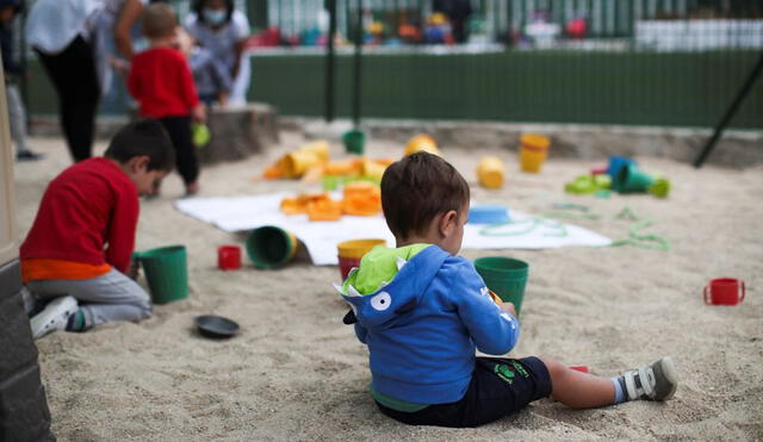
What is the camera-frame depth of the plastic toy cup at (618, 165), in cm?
605.1
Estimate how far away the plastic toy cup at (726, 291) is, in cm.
322.1
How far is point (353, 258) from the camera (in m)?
3.275
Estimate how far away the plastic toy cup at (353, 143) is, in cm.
784.8
